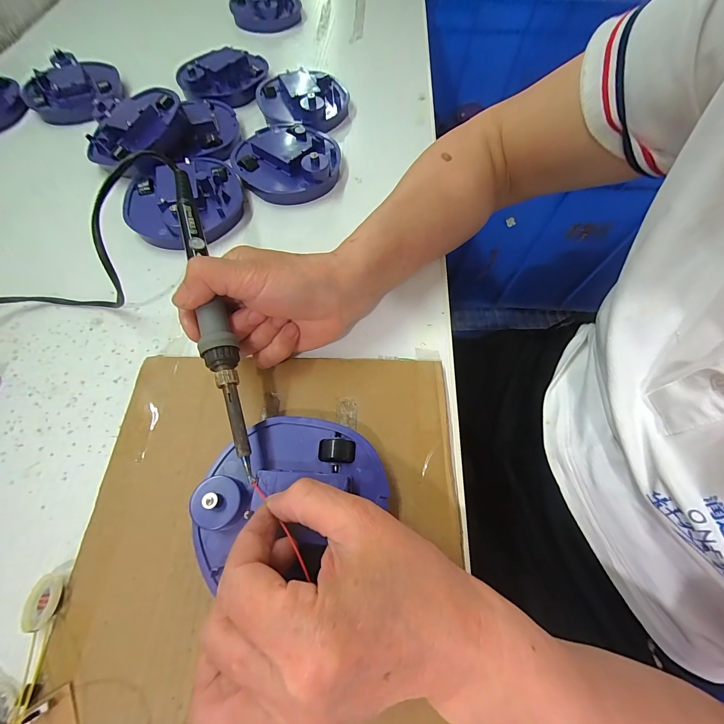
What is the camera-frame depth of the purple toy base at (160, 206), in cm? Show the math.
Edge pixels: (122, 203), (244, 203)
True size parallel to the image plane: about 11.5 cm
Size in the image = 244 - 122 = 122 px
Focal length: about 320 px
Depth = focal length * true size / size in the image = 320 * 11.5 / 122 = 30.2 cm
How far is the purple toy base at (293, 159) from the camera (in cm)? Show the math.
Edge pixels: (231, 164), (341, 164)
True size parallel to the image plane: about 11.5 cm
Size in the image = 341 - 231 = 110 px
Depth = focal length * true size / size in the image = 320 * 11.5 / 110 = 33.5 cm
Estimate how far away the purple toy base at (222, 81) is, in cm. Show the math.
Edge pixels: (180, 66), (260, 83)
True size parallel to the image plane: about 10.1 cm
Size in the image = sqrt((260 - 180)^2 + (83 - 66)^2) = 82 px
Depth = focal length * true size / size in the image = 320 * 10.1 / 82 = 39.4 cm
